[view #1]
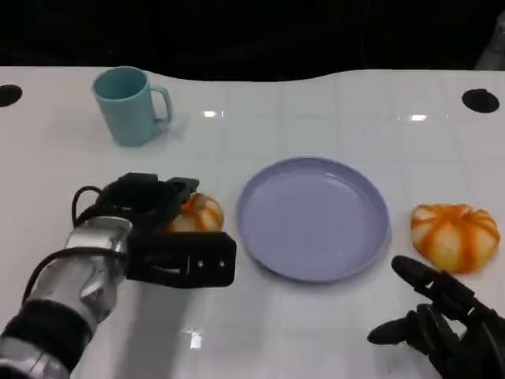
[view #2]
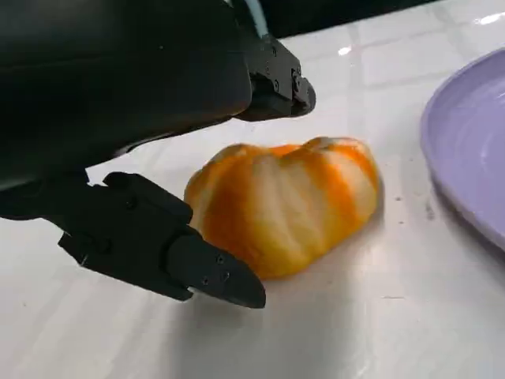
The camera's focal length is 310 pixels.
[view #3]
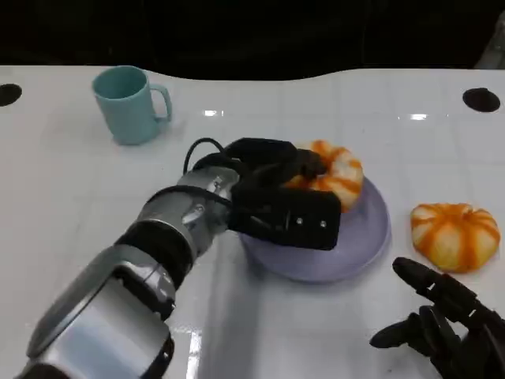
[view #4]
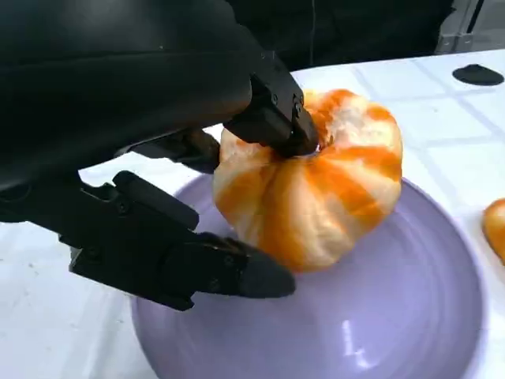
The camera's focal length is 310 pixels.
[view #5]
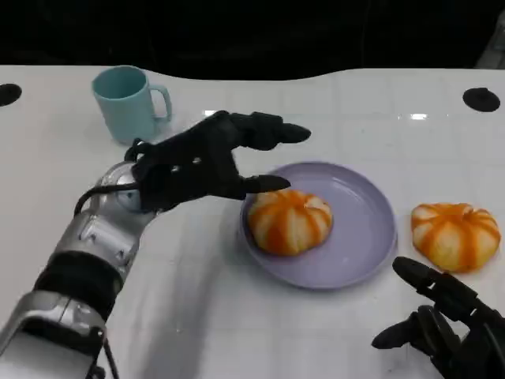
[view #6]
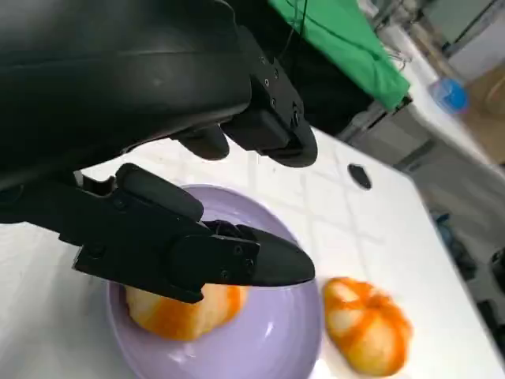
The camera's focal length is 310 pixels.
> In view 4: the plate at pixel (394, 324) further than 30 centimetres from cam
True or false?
False
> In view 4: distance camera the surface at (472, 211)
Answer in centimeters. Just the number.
23.3
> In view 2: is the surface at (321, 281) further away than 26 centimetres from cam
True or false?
False
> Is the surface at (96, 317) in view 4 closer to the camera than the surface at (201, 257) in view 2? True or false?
False
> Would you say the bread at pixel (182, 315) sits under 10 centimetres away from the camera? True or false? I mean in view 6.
False
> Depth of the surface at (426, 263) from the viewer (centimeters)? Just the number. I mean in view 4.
19.2
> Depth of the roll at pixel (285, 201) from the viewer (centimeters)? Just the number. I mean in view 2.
14.6
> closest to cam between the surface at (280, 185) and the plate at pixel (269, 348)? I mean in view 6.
plate at pixel (269, 348)
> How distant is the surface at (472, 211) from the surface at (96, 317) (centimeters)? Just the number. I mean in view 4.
27.3
